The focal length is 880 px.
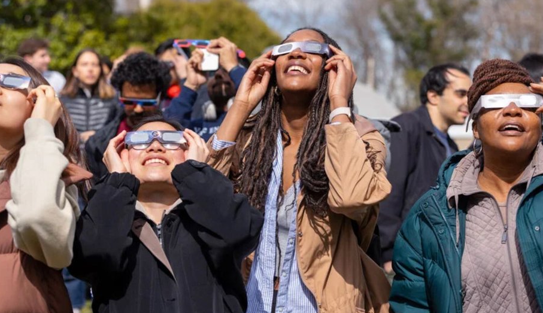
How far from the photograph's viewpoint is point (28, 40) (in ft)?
27.8

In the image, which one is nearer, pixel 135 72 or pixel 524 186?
pixel 524 186

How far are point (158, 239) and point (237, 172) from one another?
0.64 metres

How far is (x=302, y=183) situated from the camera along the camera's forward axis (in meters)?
3.83

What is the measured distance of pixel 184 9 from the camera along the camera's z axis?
27.0 metres

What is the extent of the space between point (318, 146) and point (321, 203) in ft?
0.89

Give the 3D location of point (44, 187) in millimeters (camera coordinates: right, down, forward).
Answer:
(-792, 106, 3079)

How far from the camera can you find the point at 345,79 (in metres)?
3.90

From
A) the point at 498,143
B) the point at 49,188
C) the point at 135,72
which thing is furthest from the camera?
the point at 135,72

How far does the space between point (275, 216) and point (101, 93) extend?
15.1ft

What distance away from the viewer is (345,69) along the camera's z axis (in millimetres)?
3931

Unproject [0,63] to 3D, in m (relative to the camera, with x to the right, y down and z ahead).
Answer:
(-1.13, -0.39, 3.66)

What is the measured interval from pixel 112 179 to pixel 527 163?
172 centimetres

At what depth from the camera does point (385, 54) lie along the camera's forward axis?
141 feet

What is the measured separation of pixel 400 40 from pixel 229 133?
35887mm

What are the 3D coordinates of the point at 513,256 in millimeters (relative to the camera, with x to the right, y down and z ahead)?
(963, 397, 3525)

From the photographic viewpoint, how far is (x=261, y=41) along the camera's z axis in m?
26.5

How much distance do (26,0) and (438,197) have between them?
15.5 metres

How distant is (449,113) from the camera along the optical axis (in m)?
6.19

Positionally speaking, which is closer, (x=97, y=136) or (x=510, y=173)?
(x=510, y=173)

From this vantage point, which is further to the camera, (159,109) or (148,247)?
(159,109)

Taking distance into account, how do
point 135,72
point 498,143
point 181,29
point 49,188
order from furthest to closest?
1. point 181,29
2. point 135,72
3. point 498,143
4. point 49,188

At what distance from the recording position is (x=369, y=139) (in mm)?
3885
